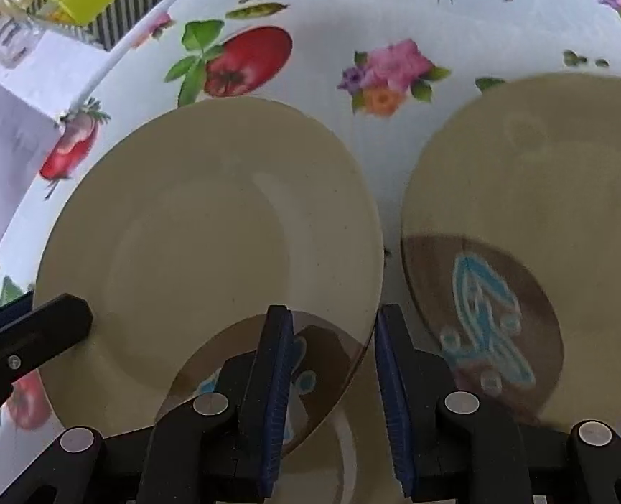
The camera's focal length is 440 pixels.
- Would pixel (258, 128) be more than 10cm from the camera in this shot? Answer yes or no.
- yes
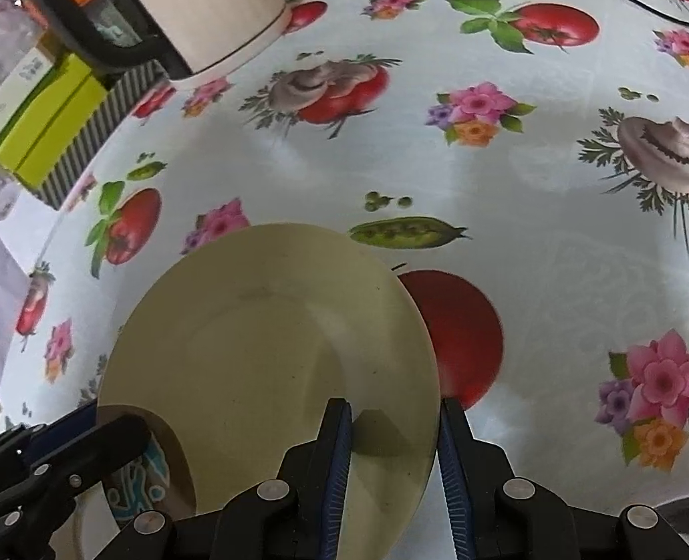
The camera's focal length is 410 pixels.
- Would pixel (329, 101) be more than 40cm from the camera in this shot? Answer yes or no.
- no
